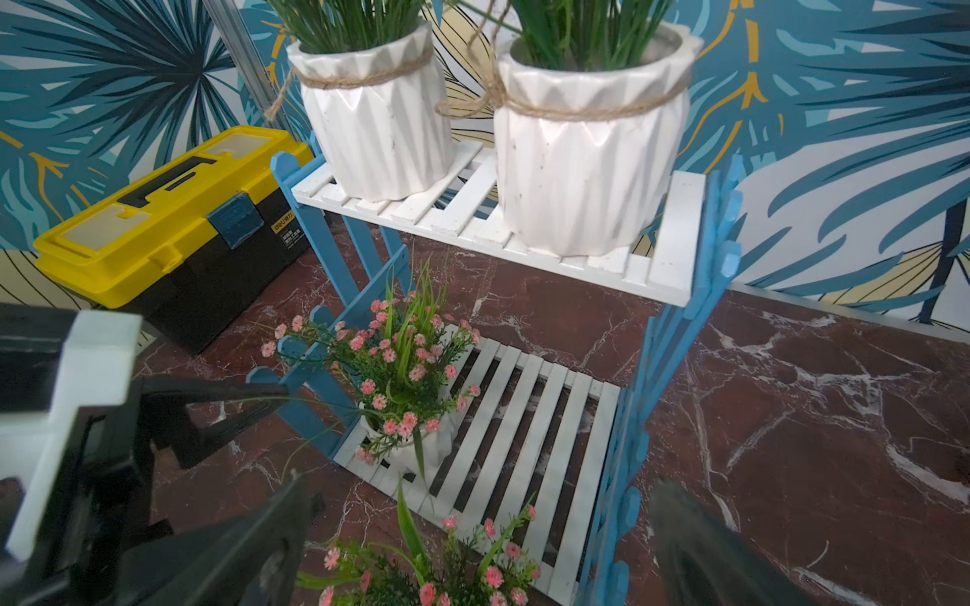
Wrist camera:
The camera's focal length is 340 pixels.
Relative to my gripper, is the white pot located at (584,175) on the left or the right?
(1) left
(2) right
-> 2
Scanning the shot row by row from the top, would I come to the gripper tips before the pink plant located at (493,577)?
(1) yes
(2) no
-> 1
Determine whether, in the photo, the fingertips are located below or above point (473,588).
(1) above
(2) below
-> 1
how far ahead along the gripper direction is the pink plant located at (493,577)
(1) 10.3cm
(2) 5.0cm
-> 2
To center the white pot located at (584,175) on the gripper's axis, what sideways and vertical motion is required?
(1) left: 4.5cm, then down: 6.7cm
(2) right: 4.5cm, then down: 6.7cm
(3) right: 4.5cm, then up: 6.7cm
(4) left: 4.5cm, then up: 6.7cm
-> 3
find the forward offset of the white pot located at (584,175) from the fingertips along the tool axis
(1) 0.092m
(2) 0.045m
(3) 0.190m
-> 1
